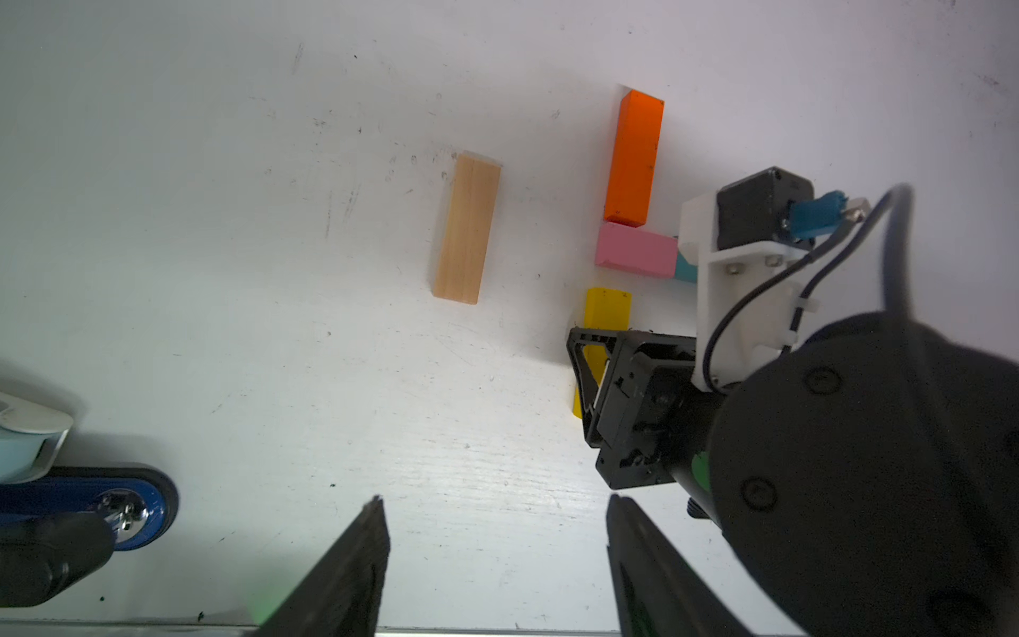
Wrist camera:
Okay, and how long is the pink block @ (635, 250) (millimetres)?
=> 62
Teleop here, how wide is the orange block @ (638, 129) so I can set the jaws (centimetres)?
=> 3.2
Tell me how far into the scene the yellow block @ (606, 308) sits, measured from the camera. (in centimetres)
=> 25.4
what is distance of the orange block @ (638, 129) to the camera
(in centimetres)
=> 25.9
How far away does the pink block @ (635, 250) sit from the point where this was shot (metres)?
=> 0.258
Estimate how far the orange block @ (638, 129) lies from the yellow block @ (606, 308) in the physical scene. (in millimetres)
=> 124
